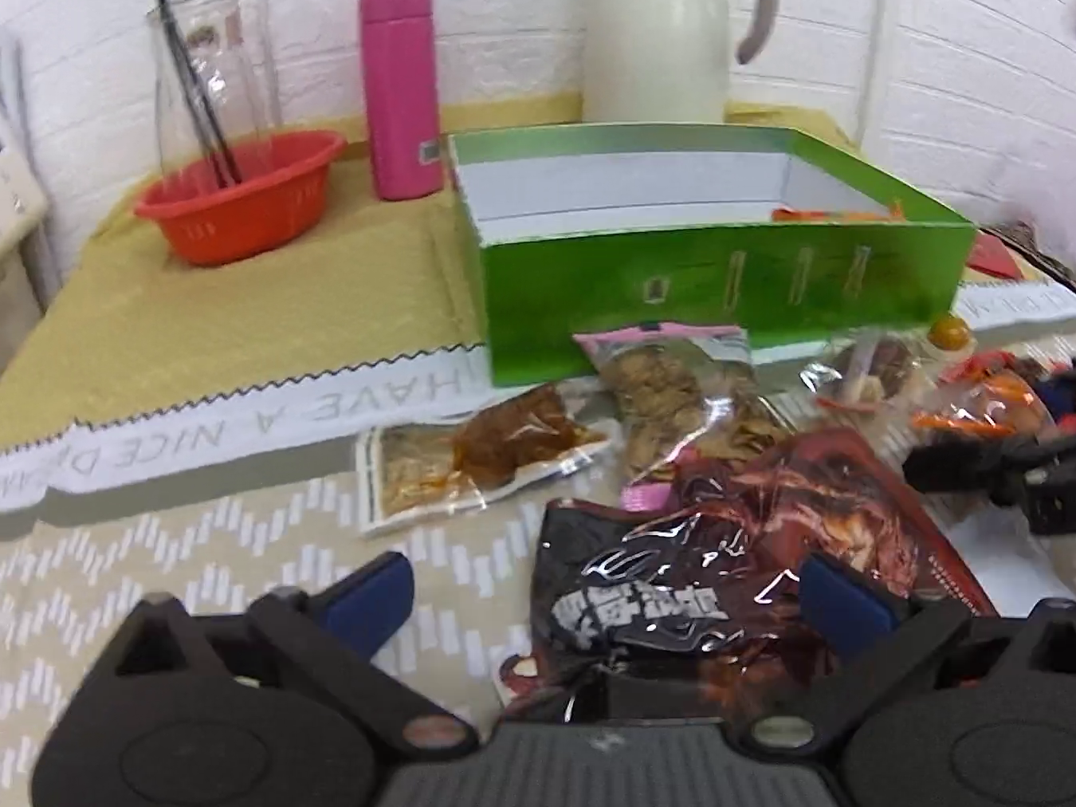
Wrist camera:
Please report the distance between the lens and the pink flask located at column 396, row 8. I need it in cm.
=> ~36.3 centimetres.
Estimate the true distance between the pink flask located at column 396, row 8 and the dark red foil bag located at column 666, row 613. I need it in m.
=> ~0.465 metres.
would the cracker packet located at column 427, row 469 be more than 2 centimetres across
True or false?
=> True.
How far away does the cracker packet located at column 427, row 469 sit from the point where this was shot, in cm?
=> ~20.5 centimetres.
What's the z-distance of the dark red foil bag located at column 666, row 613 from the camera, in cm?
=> ~14.2 centimetres.
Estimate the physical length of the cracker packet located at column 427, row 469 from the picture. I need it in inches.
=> ~3.8 inches.
